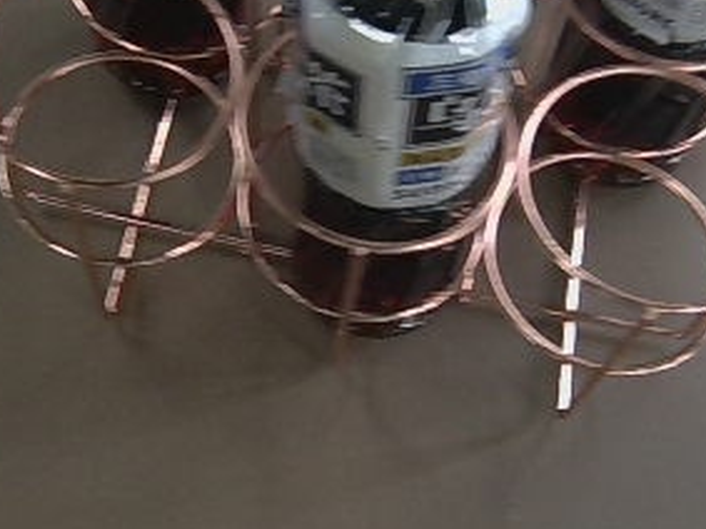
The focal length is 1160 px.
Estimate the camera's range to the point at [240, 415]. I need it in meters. 0.463 meters or so.
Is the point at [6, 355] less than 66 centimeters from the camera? yep
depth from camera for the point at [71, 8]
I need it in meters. Approximately 0.531 meters.
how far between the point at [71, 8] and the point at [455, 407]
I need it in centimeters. roughly 25.4 centimeters
